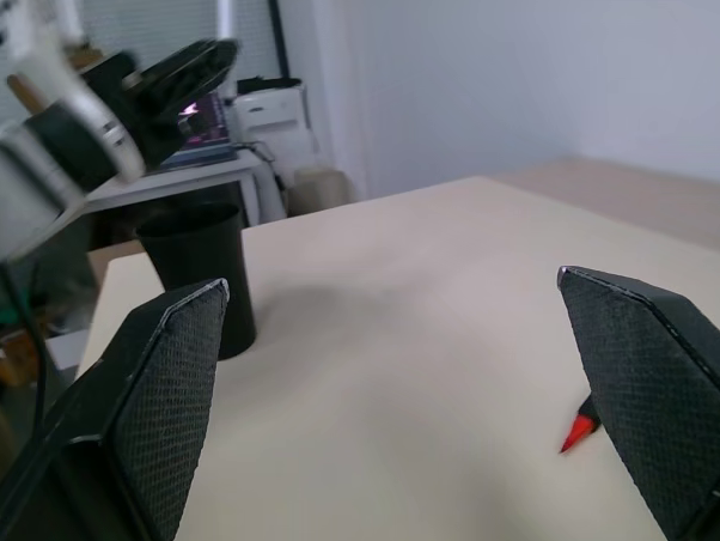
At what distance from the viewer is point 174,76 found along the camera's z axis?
27.4 cm

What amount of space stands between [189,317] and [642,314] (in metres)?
0.07

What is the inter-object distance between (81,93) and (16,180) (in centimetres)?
5.8

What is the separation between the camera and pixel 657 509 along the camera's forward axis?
0.07 m

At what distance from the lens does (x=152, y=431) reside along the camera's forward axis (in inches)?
2.52

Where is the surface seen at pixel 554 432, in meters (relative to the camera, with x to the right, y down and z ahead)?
(0.112, 0.093, 0.274)

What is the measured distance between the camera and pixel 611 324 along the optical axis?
8.3 cm

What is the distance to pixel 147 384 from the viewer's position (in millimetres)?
63

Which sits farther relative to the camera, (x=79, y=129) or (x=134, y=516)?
(x=79, y=129)

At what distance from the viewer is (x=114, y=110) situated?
0.26 metres

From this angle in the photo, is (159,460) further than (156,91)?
No

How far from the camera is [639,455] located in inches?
3.01

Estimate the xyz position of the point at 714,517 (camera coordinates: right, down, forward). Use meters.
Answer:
(0.046, 0.032, 0.063)

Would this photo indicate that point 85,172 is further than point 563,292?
Yes

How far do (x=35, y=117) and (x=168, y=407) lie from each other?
0.25 m

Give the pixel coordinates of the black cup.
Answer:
(202, 278)

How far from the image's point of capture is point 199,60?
0.28 metres
